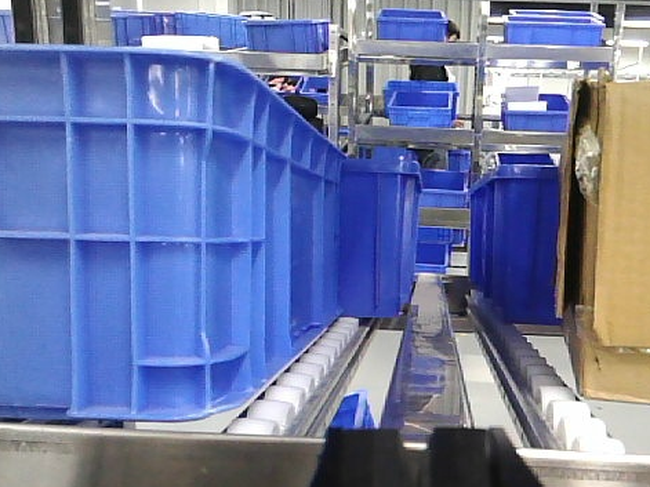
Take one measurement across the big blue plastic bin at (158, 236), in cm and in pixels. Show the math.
Physical size ≈ 16.0 cm
Opposite edges: (158, 53), (158, 420)
Size in pixels = 420 - 53 = 367 px
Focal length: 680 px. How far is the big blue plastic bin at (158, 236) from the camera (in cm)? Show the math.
Depth = focal length * physical size / size in pixels = 680 * 16.0 / 367 = 29.6 cm
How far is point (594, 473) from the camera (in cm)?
24.5
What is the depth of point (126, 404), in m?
0.312
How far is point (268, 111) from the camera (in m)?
0.364
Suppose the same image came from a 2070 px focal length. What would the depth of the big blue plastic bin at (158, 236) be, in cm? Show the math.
Depth = focal length * physical size / size in pixels = 2070 * 16.0 / 367 = 90.2 cm
